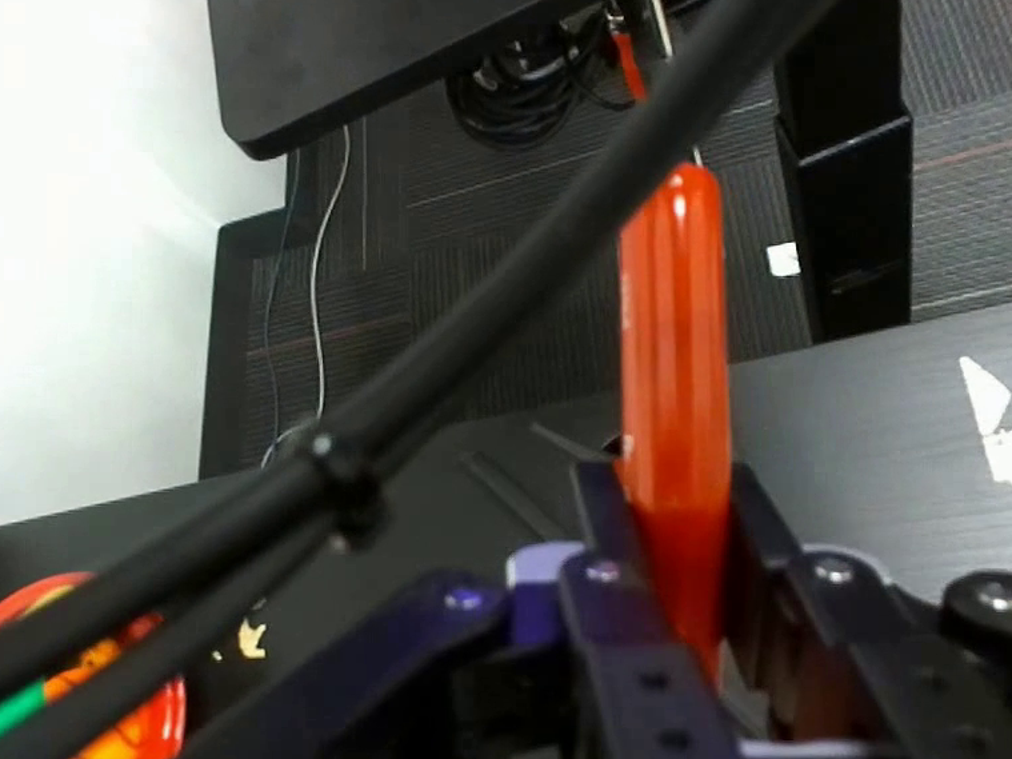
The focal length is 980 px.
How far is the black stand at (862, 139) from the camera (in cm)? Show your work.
Actual size ≈ 8.8 cm
Opposite edges: (777, 145), (911, 136)
Size in pixels = √((911 - 777)² + (145 - 136)²) = 134 px
Distance = focal length · actual size / size in pixels = 980 · 8.8 / 134 = 64.4 cm
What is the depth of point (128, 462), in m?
1.380
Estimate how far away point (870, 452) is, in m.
0.469
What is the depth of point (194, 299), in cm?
159.9
